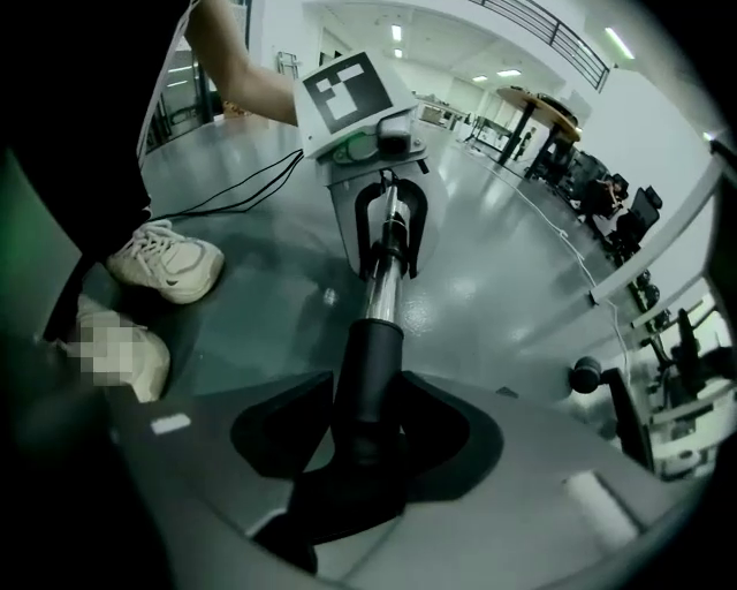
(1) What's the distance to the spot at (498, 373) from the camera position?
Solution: 20.9 cm
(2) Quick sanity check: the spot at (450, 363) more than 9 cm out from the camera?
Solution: yes
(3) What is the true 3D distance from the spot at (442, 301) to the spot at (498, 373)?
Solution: 14.1 cm
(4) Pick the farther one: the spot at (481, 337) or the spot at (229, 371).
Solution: the spot at (481, 337)
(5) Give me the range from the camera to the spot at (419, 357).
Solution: 21.6 cm
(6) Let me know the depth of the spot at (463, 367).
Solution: 21.2 cm
